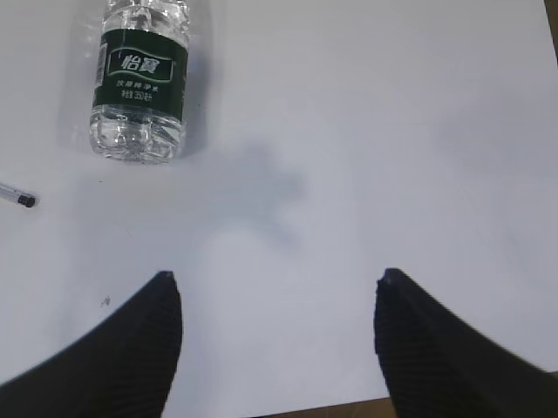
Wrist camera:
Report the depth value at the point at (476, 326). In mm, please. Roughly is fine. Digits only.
336
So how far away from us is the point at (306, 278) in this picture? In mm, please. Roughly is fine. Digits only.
334
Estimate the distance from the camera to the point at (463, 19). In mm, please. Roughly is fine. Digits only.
366
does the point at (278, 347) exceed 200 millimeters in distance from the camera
yes
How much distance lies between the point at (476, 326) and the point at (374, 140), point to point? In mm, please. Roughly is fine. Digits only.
166
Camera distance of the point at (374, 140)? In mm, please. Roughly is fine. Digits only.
350
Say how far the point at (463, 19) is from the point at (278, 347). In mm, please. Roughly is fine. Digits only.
310
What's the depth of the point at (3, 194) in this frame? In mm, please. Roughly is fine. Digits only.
329
